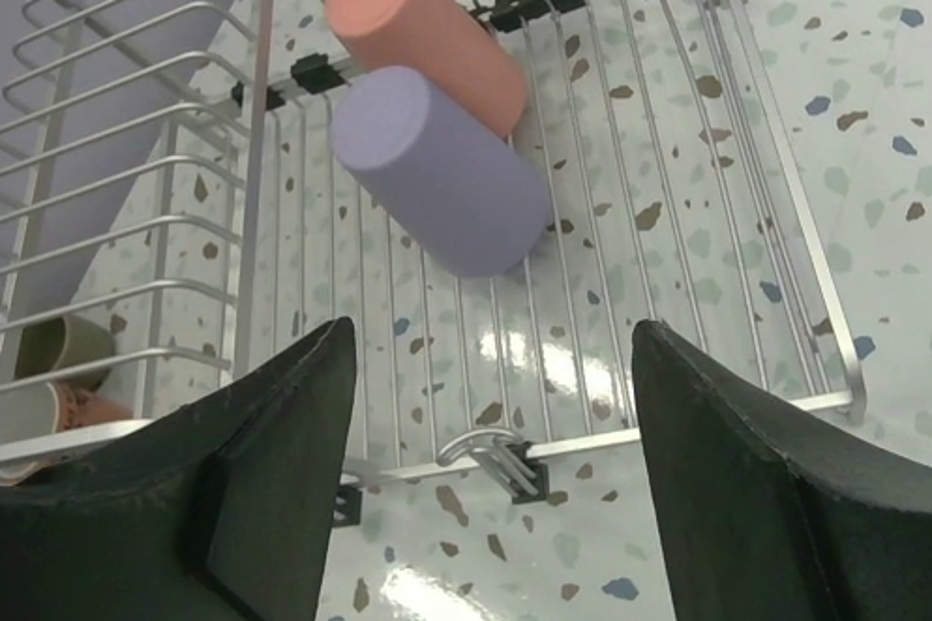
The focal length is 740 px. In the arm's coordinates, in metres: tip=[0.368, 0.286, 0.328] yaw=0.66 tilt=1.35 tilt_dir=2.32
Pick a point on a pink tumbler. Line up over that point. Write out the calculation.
Pink tumbler: pixel (394, 17)
Where the gripper would land: (709, 511)
Error right in the picture ≈ -0.110 m
Error up in the picture ≈ 0.236 m
Picture right, in the arm's axes = (cos(yaw), sin(yaw)) = (cos(0.66), sin(0.66)) = (0.790, 0.613)
Picture up, in the arm's axes = (-sin(yaw), cos(yaw)) = (-0.613, 0.790)
Move = error right × picture right + error up × picture up = -0.110 × (0.790, 0.613) + 0.236 × (-0.613, 0.790) = (-0.232, 0.119) m
Target = tip + move = (0.368, 0.286) + (-0.232, 0.119) = (0.136, 0.405) m
Distance to move = √((-0.232)² + 0.119²) = 0.261 m
Already lined up (within 0.02 m)? 0.261 ≥ 0.02, so no
